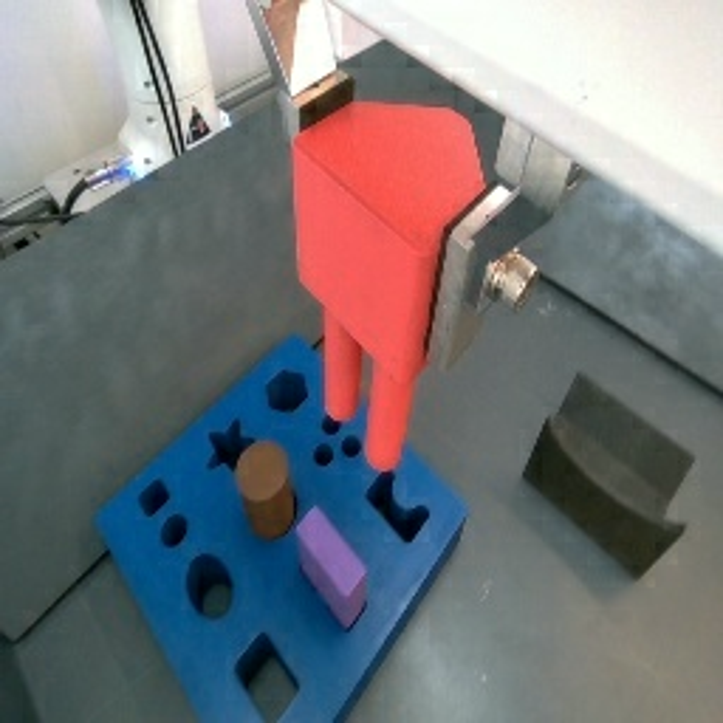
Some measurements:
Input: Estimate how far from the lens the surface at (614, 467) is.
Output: 0.450 m
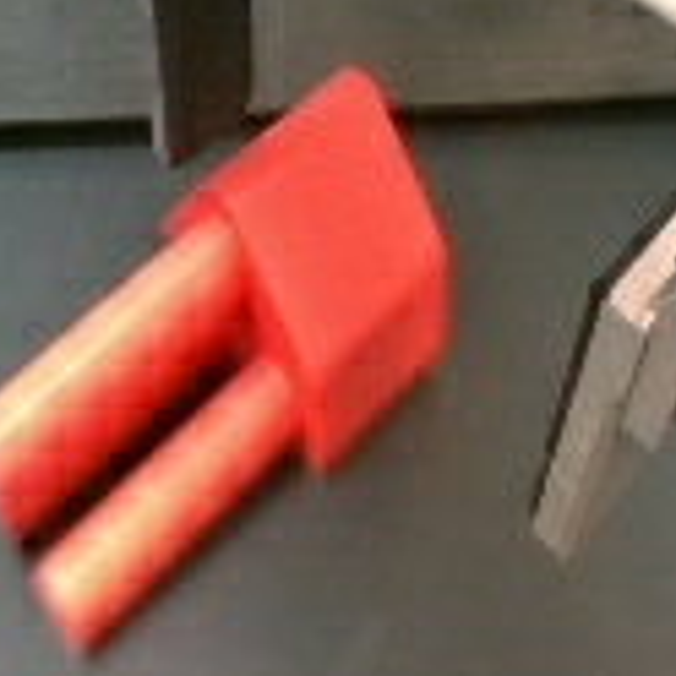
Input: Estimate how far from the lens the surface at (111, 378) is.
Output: 0.163 m
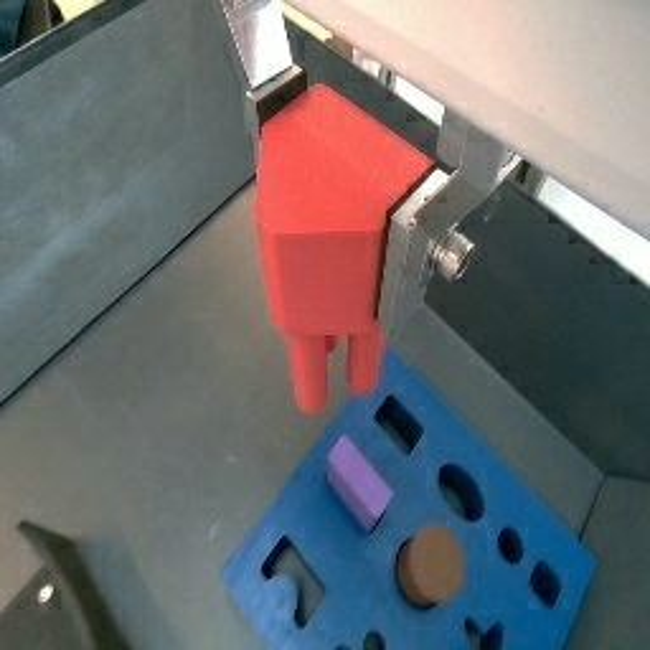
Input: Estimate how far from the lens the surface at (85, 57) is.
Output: 0.455 m
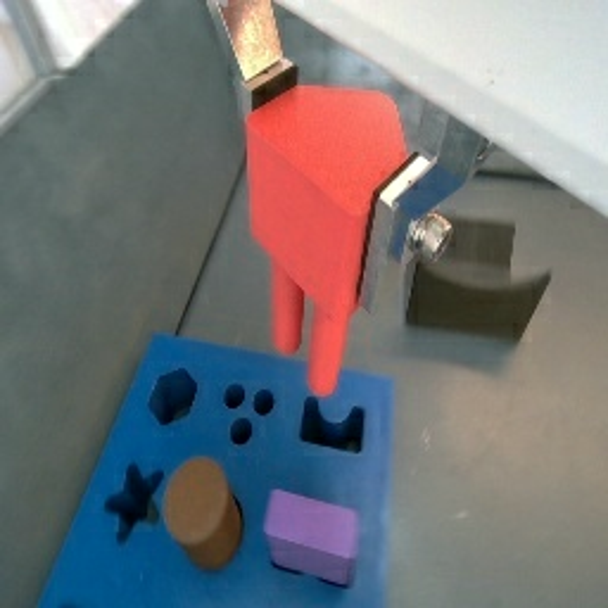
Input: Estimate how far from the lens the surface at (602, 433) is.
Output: 0.339 m
